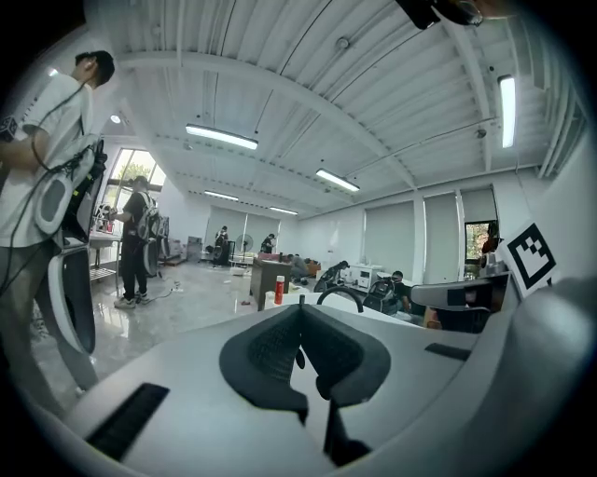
How far from the camera would you say the spot at (291, 144) is, in feet?
9.8 feet.
How far from the camera would you say the spot at (208, 244) is, in feet?
18.9 feet.
How far from the camera would you say the spot at (361, 171) is, in feet?
12.1 feet.
How far from the camera would you say the spot at (339, 276) is, in feet?
13.8 feet.
